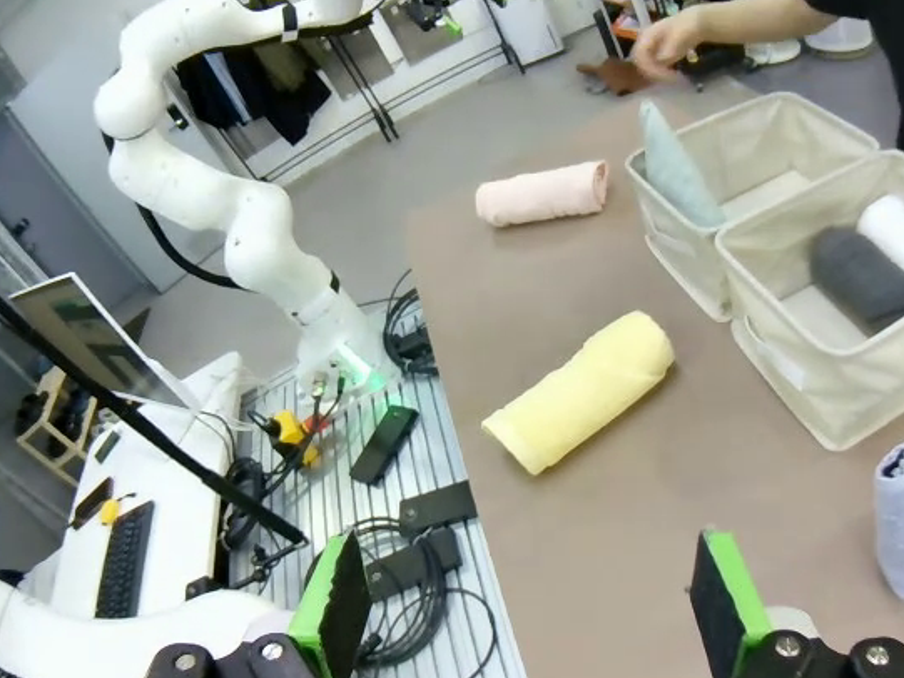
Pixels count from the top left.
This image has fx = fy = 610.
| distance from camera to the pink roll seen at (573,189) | 92.1 cm |
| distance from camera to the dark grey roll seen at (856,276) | 57.7 cm |
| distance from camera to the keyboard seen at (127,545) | 97.8 cm |
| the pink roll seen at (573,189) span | 21.8 cm |
